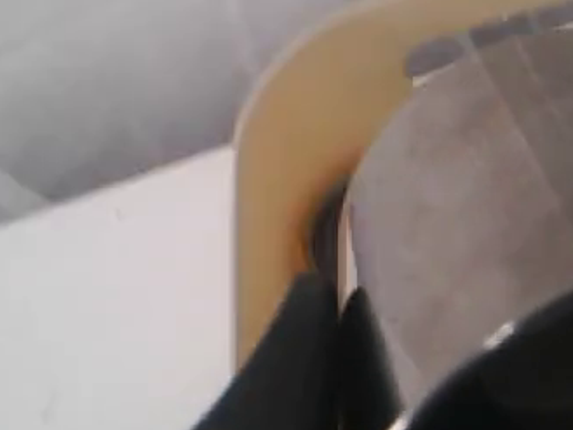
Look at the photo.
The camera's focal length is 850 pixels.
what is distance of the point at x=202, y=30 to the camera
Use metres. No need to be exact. 0.46 m
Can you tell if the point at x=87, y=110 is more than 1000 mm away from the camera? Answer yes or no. no
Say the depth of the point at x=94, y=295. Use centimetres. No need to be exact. 44 cm
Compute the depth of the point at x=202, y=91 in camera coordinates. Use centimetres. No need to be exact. 50 cm
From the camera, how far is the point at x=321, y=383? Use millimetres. 90 mm
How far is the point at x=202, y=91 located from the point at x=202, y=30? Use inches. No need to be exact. 2 in
